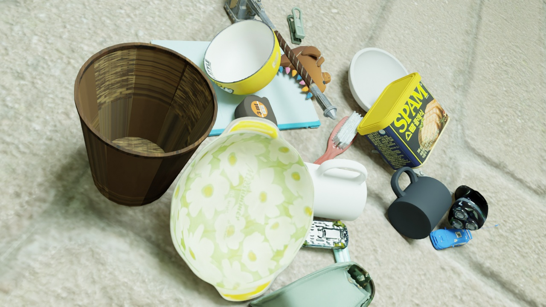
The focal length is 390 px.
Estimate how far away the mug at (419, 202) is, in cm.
62.5
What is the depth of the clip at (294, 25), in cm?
75.6
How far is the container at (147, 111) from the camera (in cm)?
44.2
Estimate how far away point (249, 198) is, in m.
0.455
